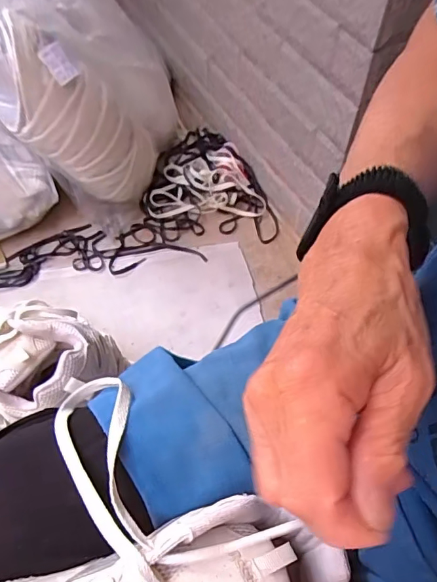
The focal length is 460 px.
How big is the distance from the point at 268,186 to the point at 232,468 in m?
0.827

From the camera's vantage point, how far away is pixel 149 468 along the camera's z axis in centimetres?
24.6

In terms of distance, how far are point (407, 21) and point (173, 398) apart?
0.599 metres

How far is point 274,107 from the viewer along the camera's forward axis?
36.37 inches

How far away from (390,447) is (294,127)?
794 mm

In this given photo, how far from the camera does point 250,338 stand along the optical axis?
1.136 feet

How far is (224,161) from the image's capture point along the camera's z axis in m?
1.062

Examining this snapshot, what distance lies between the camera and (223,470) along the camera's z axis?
259 millimetres

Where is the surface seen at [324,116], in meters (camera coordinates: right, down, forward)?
(0.162, -0.231, 0.807)

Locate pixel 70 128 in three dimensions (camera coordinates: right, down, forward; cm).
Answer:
(-24.9, -23.7, 90.0)

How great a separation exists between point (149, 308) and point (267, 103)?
0.411 meters

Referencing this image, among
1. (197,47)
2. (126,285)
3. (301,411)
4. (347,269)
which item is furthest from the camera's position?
(197,47)

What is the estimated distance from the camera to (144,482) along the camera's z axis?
0.792 feet

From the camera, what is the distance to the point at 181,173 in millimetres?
1100

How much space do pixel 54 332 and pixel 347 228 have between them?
1.192 ft

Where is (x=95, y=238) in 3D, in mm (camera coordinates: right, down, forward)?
(-245, -72, 996)

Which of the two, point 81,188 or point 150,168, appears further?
point 150,168

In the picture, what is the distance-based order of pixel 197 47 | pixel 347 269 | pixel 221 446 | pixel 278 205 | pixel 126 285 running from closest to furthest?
pixel 347 269
pixel 221 446
pixel 126 285
pixel 278 205
pixel 197 47

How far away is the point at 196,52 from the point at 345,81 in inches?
20.22

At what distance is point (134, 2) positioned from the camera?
139.0cm

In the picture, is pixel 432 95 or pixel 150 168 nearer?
pixel 432 95

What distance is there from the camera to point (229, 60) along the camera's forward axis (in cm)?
103.9

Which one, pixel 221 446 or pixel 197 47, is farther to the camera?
pixel 197 47
